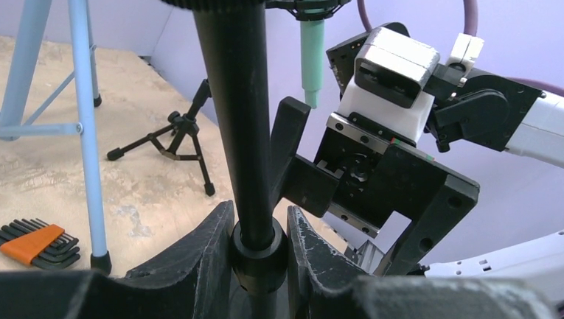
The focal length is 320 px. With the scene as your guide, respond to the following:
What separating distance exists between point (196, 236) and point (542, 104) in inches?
11.71

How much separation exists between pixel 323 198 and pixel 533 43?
0.50 metres

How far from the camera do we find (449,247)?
2.129ft

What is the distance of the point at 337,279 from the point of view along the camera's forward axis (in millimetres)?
68

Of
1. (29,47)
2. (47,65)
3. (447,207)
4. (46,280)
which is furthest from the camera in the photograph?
(47,65)

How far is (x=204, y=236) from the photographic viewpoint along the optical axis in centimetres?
10.0

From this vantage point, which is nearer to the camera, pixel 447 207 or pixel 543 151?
pixel 447 207

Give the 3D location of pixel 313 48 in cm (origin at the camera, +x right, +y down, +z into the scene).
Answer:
(4.4, -15.6, 44.5)

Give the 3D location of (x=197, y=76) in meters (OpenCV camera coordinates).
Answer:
(-0.218, -0.212, 0.812)

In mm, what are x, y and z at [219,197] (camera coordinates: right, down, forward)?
(-108, 65, 548)

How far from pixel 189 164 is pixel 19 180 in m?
0.25

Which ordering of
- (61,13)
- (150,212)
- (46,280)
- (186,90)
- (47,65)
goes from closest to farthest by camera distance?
(46,280) < (150,212) < (47,65) < (61,13) < (186,90)

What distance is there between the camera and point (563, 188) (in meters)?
0.55

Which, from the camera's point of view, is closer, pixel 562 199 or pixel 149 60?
pixel 562 199

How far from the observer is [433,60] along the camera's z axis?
18.0cm

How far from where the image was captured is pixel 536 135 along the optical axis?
27.2cm

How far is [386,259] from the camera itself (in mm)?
216

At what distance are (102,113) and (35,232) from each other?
279 mm

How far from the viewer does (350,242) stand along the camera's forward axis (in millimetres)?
715

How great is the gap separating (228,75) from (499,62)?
0.63m

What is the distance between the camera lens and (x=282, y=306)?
146 mm

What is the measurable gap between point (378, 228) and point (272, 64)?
1.785 feet

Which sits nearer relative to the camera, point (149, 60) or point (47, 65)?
point (47, 65)
